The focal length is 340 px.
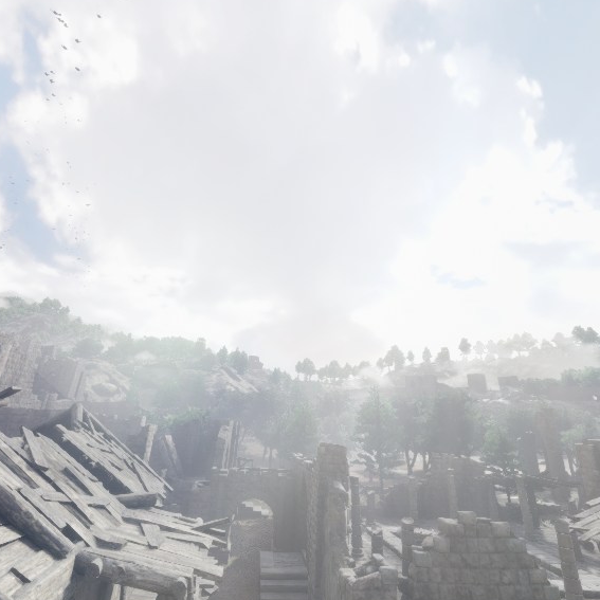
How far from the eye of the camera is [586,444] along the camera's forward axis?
23.6 metres

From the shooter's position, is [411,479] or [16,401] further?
[16,401]

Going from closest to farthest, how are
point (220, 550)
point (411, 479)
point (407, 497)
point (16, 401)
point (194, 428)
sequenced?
point (220, 550)
point (411, 479)
point (407, 497)
point (16, 401)
point (194, 428)

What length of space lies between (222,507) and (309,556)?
7198 mm

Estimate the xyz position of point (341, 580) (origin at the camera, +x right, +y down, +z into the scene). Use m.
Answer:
(1.28, 8.78, 10.84)

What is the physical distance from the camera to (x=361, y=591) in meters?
9.96

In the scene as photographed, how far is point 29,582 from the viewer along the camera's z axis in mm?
6156

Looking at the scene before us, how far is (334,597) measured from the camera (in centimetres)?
1256

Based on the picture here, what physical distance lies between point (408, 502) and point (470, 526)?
69.2 feet

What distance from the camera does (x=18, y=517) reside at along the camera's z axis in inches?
285

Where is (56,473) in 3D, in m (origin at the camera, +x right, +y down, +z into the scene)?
(-6.97, 4.98, 9.72)

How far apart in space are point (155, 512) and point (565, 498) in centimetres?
4733

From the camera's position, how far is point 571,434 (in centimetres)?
5280

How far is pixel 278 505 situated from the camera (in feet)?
71.1

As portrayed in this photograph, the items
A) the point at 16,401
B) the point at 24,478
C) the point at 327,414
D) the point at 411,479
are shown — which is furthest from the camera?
the point at 327,414

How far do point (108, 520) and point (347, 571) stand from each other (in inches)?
290

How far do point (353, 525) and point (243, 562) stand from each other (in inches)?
298

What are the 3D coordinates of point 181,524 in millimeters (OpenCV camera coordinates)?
(-3850, 7288, 11117)

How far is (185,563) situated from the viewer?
333 inches

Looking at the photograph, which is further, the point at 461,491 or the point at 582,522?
the point at 461,491

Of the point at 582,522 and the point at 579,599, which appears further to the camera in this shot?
the point at 582,522

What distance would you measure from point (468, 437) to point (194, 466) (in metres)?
37.3

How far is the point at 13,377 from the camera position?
31006 millimetres
